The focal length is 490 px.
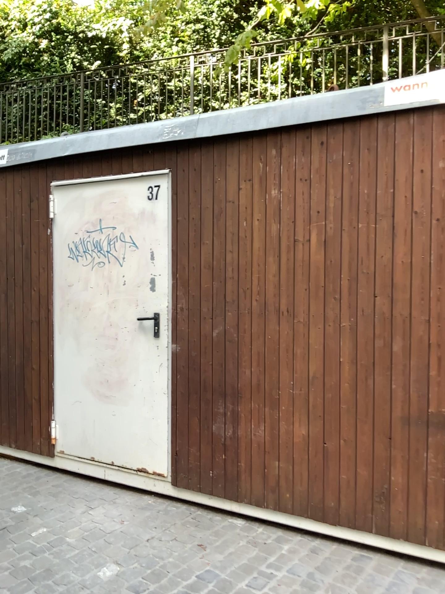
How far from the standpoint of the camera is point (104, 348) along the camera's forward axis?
11.3ft

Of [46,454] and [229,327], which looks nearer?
[229,327]

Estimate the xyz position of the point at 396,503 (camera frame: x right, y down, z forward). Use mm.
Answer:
(896, 1077, 2557)

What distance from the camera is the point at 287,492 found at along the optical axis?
2846mm

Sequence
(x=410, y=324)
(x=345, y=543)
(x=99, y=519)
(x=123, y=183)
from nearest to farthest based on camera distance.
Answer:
(x=410, y=324) → (x=345, y=543) → (x=99, y=519) → (x=123, y=183)

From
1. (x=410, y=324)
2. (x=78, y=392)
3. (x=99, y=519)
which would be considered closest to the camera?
(x=410, y=324)

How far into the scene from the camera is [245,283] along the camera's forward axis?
2926 mm

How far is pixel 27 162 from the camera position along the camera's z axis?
3746 millimetres

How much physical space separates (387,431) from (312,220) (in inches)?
46.7

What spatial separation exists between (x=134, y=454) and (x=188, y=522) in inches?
25.0

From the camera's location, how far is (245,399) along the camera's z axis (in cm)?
295

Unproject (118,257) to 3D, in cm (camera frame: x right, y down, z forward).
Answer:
(-72, -26, 337)

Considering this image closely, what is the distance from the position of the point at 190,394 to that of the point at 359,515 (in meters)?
1.19

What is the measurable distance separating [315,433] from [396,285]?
0.93 metres

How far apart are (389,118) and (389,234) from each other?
0.59 meters

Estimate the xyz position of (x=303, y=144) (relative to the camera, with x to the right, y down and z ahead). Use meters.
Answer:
(0.45, -0.84, 2.74)

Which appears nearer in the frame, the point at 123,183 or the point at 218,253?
the point at 218,253

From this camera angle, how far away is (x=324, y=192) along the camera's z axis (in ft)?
8.82

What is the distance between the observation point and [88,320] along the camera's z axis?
351 centimetres

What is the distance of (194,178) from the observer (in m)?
3.07

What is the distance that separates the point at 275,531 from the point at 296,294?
4.50 ft

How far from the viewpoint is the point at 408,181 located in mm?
2480

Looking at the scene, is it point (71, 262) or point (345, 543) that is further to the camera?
point (71, 262)
